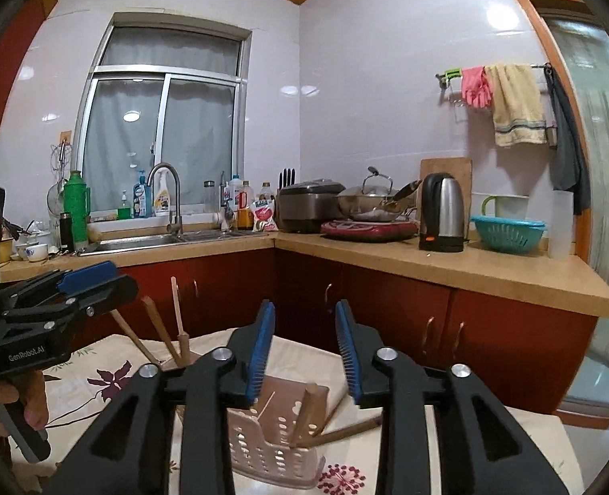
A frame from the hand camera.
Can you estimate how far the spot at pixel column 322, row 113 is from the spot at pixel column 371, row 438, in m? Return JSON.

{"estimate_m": 1.712}

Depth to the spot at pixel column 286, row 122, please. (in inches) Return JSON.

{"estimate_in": 64.2}

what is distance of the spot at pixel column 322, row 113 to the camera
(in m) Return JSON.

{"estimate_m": 1.504}

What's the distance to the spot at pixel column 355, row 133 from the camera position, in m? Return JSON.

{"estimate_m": 1.311}

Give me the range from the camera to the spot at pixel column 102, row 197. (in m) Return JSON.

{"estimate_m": 1.113}

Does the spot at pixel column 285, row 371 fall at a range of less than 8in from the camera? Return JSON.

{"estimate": false}

